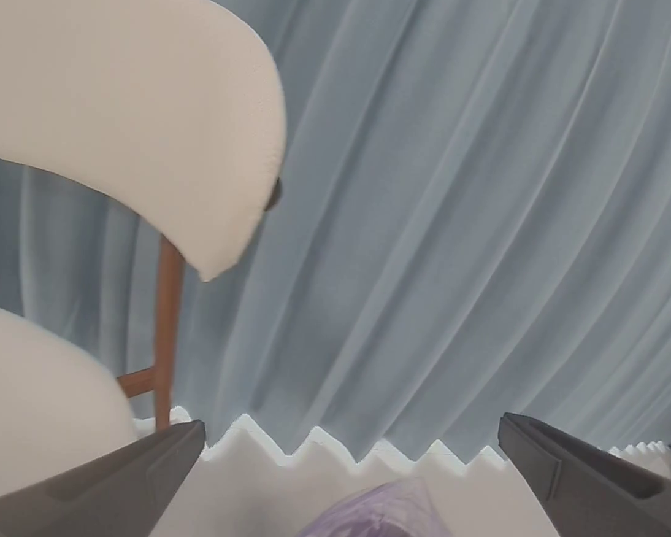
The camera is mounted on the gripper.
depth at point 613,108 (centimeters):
45.3
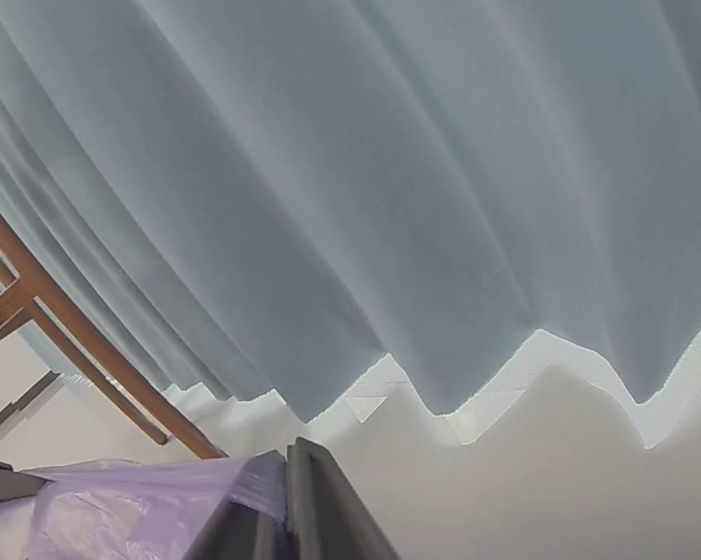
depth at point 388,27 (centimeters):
26.4
